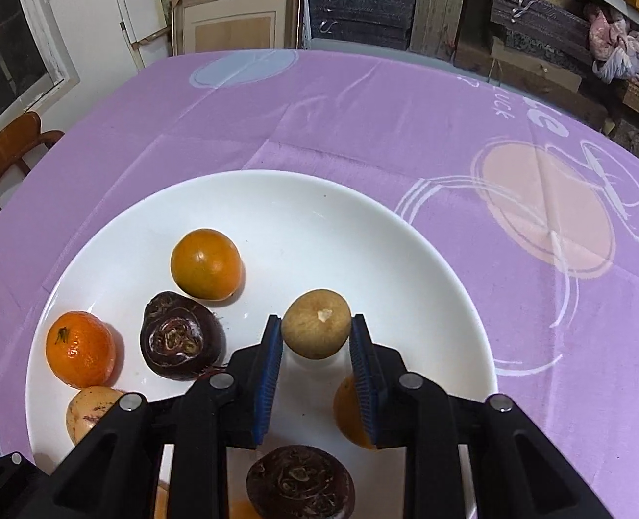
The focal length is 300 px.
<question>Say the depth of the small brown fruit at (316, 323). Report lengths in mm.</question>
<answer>The camera is 111 mm from the small brown fruit at (316, 323).</answer>
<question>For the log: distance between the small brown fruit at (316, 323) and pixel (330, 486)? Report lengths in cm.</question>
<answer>Approximately 6.5 cm.</answer>
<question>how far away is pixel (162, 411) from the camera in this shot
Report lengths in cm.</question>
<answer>Roughly 7.1 cm from the viewpoint.</answer>
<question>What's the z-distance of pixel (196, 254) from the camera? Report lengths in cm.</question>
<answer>It's roughly 14.0 cm from the lens.</answer>
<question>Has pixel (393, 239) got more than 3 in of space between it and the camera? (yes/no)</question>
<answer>yes</answer>
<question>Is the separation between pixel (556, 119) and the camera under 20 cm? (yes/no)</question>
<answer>no</answer>
